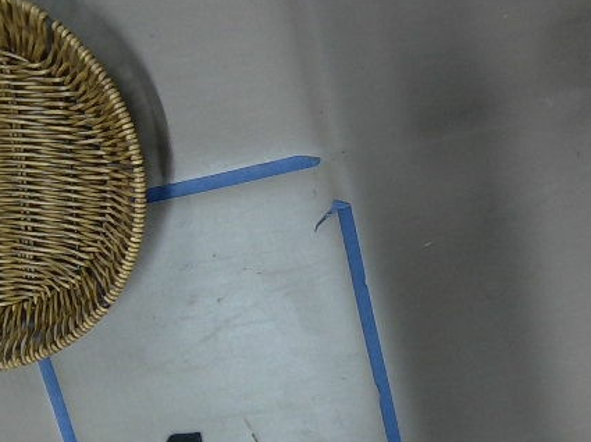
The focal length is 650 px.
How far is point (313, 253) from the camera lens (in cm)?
45.3

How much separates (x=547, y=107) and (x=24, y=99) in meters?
0.344

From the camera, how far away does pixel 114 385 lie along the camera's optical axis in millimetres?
488

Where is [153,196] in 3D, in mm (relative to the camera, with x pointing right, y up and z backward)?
(-97, 17, -455)

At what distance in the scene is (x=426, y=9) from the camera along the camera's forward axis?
413 mm

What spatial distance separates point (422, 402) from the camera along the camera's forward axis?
0.468m

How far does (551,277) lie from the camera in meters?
0.441

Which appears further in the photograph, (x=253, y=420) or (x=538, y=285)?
(x=253, y=420)

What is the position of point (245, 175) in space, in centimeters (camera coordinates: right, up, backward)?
(-3.4, 3.1, -44.6)

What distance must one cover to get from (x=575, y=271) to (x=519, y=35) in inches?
6.50

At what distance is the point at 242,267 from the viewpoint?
0.460 meters

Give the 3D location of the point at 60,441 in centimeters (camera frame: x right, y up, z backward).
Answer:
(-17.8, -16.7, -50.1)

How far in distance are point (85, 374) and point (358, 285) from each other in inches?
8.36

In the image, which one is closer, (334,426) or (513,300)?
(513,300)

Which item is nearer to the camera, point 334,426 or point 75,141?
point 75,141

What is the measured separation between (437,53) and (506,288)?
0.168m

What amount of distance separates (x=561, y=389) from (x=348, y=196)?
211 mm

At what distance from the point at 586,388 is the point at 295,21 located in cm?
32.9

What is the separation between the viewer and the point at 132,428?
0.493 metres

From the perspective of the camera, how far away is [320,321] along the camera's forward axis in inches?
18.24

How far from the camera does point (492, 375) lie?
46.0cm
